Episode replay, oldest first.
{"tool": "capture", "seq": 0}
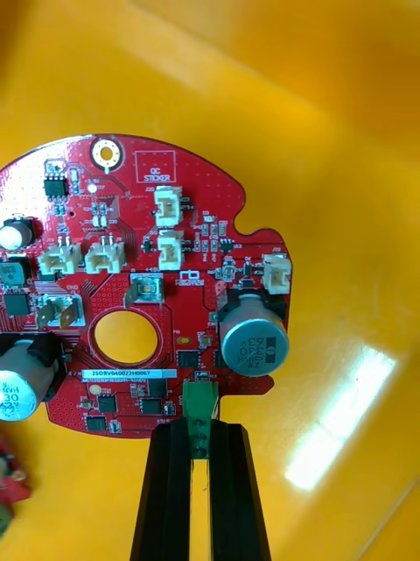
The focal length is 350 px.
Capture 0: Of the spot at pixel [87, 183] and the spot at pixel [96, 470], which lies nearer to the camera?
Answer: spot at pixel [87, 183]
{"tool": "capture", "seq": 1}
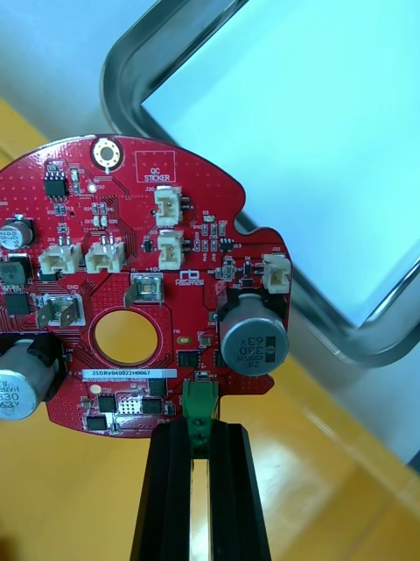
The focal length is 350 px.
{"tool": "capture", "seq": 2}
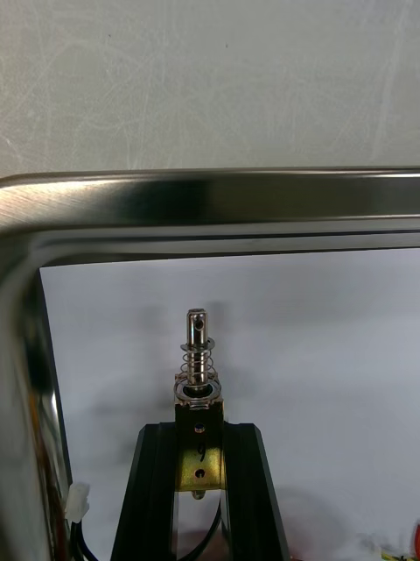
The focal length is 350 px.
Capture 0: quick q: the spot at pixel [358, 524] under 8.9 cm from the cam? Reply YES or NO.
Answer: NO
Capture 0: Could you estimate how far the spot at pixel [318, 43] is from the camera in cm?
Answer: 10.5
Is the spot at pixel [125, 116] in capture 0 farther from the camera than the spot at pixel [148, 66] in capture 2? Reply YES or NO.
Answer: YES
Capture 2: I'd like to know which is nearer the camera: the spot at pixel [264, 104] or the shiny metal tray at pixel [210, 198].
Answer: shiny metal tray at pixel [210, 198]
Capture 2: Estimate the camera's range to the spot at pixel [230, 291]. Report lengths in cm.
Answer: 10.9
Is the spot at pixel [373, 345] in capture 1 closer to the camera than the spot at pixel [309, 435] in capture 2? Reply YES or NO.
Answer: NO
